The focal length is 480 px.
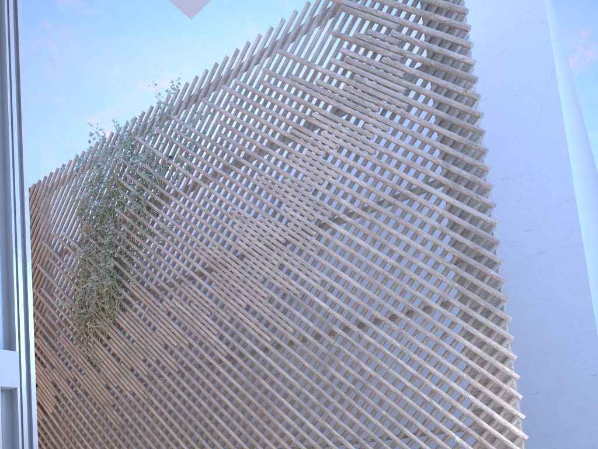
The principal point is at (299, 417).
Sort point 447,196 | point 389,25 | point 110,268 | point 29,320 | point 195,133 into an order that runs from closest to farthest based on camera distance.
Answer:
point 29,320
point 447,196
point 389,25
point 195,133
point 110,268

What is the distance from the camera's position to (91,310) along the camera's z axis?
4.56 metres

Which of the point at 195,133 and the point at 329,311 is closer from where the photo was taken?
the point at 329,311

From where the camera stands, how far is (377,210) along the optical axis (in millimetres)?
3139

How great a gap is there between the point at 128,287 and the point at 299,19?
98.2 inches

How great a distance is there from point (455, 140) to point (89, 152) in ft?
11.0

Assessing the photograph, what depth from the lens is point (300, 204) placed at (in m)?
3.44

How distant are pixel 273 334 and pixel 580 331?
2.17 m

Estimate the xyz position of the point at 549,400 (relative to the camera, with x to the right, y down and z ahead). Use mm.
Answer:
(1809, -128, 3473)

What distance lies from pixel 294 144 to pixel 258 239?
722 millimetres

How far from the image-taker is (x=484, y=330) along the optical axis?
2.84 m

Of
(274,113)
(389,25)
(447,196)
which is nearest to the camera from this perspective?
(447,196)

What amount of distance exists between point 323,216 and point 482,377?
5.14ft

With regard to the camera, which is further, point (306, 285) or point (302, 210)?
point (306, 285)

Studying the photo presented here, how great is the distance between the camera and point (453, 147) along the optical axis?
298 cm

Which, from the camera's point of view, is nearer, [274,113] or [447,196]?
[447,196]

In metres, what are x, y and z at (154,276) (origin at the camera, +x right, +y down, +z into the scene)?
(-1.26, -1.23, 4.19)

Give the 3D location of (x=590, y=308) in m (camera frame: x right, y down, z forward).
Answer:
(2.02, -0.75, 3.33)

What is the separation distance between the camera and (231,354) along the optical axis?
3.71 meters

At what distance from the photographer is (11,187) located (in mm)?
2239

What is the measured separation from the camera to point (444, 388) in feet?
12.9

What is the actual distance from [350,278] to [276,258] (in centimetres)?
65

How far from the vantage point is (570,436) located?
3.38 meters
